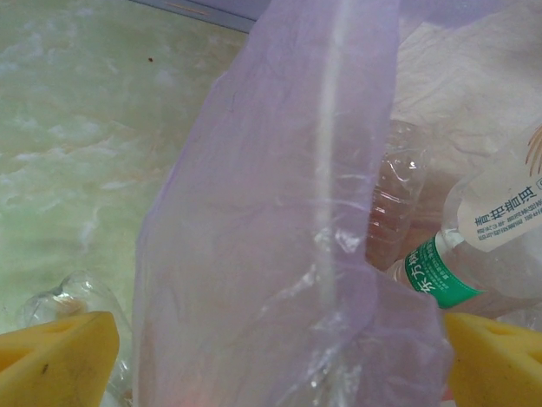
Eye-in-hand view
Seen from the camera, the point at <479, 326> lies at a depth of 80 mm.
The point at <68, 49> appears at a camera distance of 324 mm.
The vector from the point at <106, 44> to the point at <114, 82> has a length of 42 mm.
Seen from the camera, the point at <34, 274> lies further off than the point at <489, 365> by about 201 mm.
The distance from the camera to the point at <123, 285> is 301 mm.
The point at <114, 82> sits 336 mm from the camera.
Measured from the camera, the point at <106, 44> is 341 mm away.
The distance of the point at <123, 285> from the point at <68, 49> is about 229 mm.
